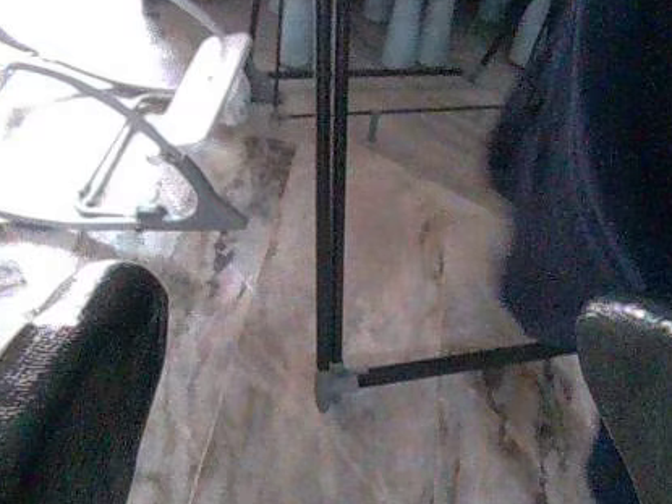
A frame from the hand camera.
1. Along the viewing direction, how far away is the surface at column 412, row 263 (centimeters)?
roughly 112.7 centimeters
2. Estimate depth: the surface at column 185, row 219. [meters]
roughly 1.059 meters
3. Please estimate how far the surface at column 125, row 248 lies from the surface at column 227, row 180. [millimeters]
roughly 240 millimeters
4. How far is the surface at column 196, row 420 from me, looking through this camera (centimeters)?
roughly 87.4 centimeters
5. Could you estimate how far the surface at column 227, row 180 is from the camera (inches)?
roughly 47.8 inches
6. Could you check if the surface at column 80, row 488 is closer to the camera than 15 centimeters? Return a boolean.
true
